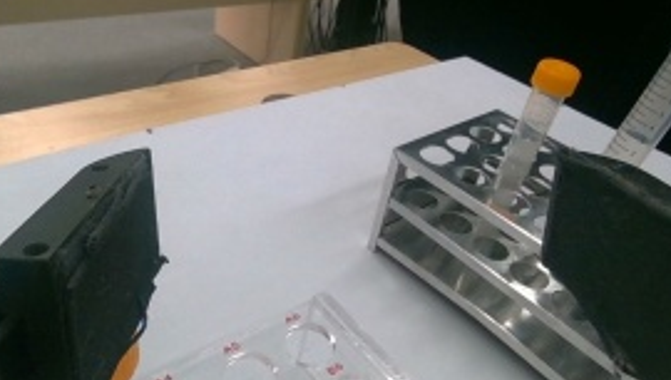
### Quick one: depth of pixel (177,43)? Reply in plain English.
The scene depth at pixel (177,43) is 85.8 in.

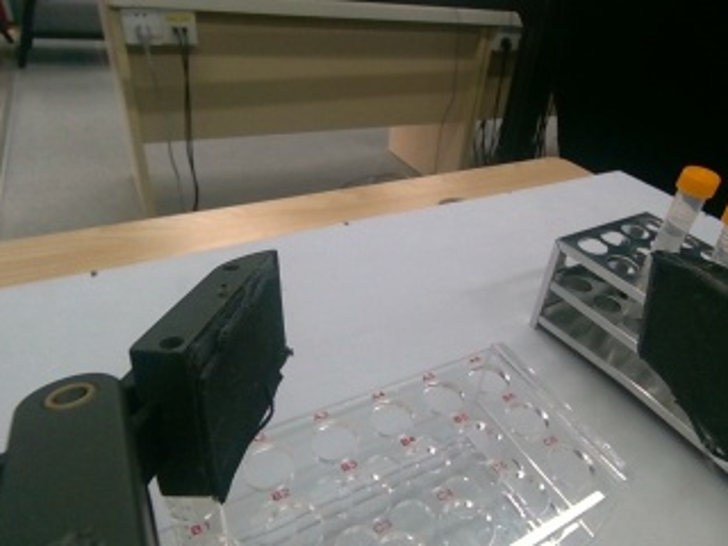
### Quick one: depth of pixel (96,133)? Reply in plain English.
The scene depth at pixel (96,133) is 96.1 in.

